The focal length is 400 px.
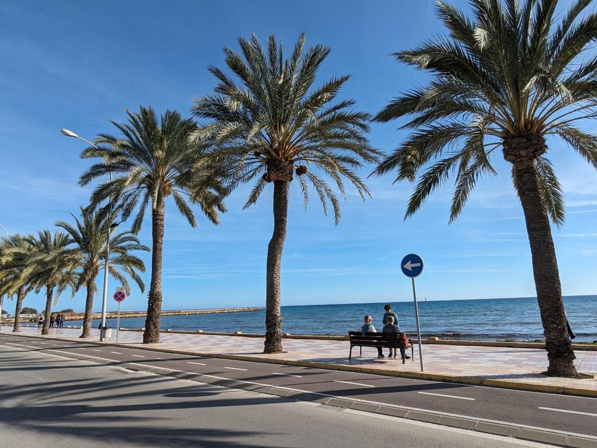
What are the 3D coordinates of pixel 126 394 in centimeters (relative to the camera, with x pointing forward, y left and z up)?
(799, 346, -343)

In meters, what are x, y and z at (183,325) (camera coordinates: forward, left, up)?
(67.81, 19.55, -17.33)

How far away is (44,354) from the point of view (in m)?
16.6

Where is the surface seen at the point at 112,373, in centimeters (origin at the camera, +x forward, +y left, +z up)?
(1084, 506, -408)

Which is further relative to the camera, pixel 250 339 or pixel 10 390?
pixel 250 339

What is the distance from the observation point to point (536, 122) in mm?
9884

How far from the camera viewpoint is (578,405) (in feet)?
20.9

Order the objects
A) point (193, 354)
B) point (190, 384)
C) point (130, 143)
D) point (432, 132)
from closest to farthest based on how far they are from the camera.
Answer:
point (190, 384) → point (432, 132) → point (193, 354) → point (130, 143)

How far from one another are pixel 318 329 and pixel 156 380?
115 feet

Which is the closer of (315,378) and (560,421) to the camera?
(560,421)

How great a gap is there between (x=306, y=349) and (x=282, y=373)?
5.68 metres

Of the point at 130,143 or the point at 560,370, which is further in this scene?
the point at 130,143

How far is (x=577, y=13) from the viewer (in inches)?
373

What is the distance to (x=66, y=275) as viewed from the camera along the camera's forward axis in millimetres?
33316

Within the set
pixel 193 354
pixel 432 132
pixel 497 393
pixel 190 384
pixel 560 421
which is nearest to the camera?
pixel 560 421

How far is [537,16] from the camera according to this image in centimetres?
962

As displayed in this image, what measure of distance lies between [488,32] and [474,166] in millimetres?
4381

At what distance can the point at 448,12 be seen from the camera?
10251 millimetres

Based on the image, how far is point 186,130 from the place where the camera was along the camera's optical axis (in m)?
20.9

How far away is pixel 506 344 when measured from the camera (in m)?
14.9

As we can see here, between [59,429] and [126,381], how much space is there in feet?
13.2

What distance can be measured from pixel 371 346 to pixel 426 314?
60.7 metres

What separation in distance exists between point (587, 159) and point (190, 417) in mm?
12763
